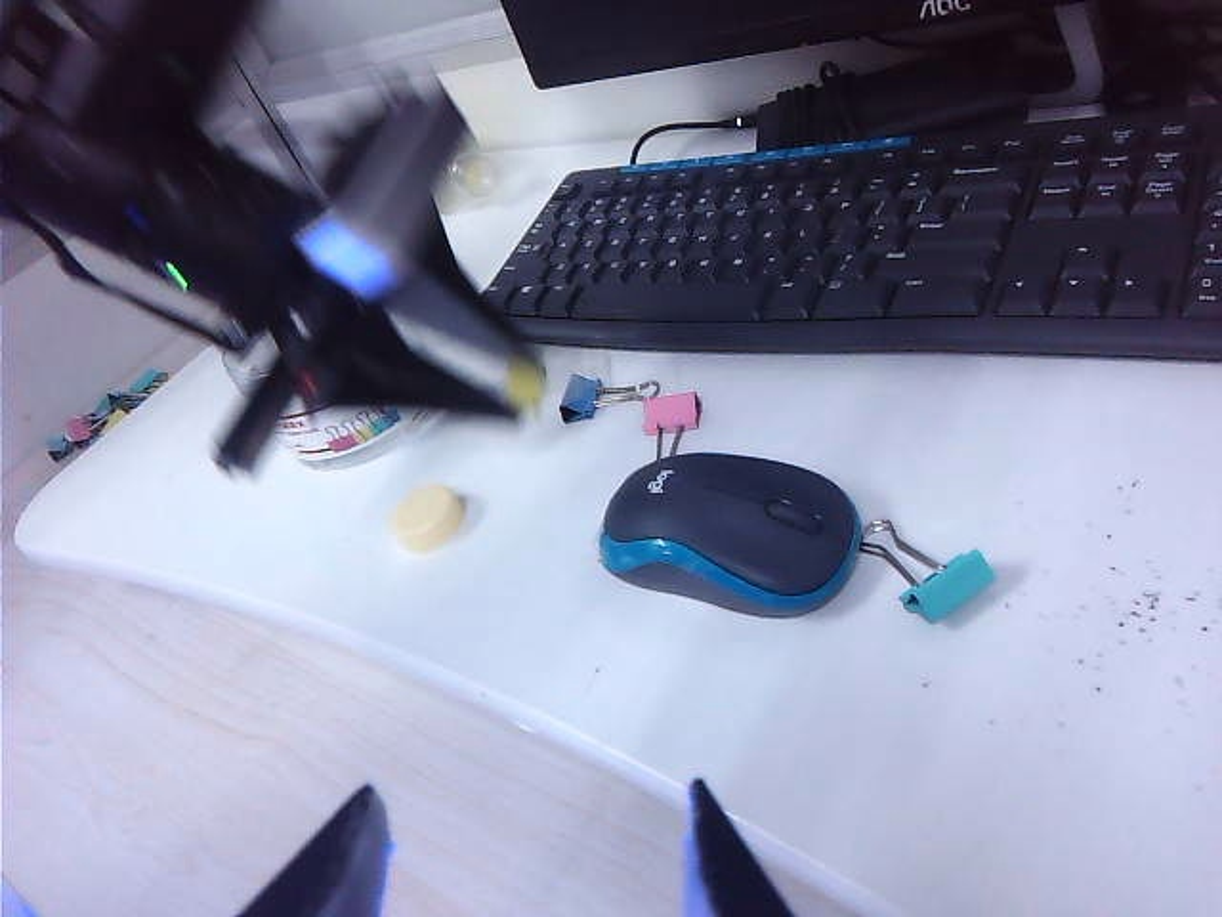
If the robot picked up the mouse, it would carry it to the small blue paper clamp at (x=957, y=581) by moving it to the right in the frame.
The side of the image the small blue paper clamp must move toward to reach the monitor is the left.
The vertical direction in the picture that takes the mouse to the monitor is up.
Camera depth of the mouse relative to the monitor: closer.
The way the monitor must go, vertically in the frame, to land at the small blue paper clamp is down.
the small blue paper clamp is the destination; in depth from the camera, the monitor goes closer
